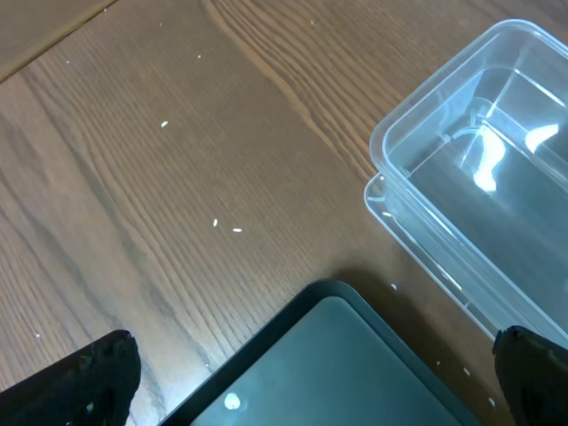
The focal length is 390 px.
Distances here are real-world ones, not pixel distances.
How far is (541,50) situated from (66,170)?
40.5cm

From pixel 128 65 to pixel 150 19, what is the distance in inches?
2.33

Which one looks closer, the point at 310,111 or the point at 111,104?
the point at 310,111

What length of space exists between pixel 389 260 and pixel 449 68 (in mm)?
149

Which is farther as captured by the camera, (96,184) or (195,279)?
(96,184)

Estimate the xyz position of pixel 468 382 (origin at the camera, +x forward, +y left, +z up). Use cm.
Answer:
(26.9, -13.4, -12.4)

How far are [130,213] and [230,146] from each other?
0.109 meters

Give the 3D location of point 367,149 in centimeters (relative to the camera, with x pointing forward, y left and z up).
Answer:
(33.3, -7.3, 5.5)

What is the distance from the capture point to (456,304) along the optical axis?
0.933ft

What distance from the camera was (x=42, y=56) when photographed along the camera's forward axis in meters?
0.432

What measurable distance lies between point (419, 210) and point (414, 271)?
99mm

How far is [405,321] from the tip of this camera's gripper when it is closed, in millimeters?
218

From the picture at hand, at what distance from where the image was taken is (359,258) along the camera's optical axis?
309mm

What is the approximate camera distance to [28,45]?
440 millimetres

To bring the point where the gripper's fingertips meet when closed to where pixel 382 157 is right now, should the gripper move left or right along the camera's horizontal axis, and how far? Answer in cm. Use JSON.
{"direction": "right", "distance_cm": 5.0}

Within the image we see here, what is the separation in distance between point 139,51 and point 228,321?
292 mm

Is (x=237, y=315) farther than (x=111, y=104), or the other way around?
(x=111, y=104)

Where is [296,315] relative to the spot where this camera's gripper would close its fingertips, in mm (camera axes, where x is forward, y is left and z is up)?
(205, -4, -46)

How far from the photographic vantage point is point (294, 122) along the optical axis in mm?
354

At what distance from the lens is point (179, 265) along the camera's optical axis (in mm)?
336

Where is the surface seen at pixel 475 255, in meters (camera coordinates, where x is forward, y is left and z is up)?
(0.201, -0.104, -0.023)

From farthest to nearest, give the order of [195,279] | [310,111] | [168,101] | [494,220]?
1. [168,101]
2. [310,111]
3. [195,279]
4. [494,220]

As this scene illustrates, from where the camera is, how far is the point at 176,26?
41.0 cm

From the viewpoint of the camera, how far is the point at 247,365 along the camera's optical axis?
0.978 ft

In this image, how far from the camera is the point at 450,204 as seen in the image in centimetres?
30.7

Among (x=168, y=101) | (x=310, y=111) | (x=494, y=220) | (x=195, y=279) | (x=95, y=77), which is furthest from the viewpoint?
(x=95, y=77)

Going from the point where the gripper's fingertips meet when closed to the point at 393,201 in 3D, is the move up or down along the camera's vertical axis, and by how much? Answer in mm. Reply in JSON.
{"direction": "up", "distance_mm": 43}
